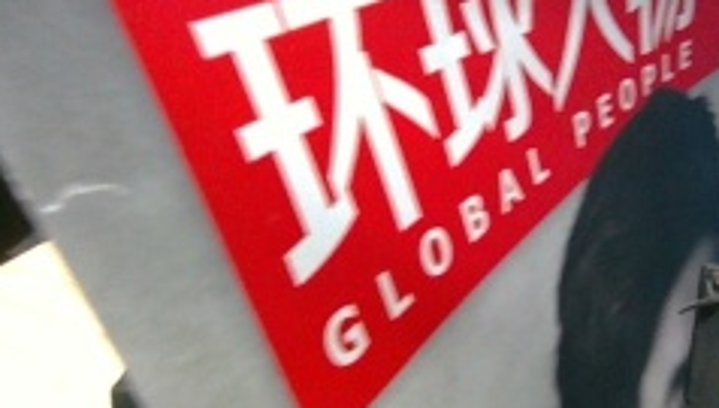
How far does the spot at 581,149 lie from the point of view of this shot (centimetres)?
Close to 11.7 cm.
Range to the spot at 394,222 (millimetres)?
Somewhere near 85 mm.
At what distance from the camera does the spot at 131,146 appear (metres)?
Approximately 0.065 m.
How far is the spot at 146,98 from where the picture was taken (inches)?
Close to 2.6 in.
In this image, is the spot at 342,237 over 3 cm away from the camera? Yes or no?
yes
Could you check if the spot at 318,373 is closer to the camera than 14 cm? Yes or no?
yes
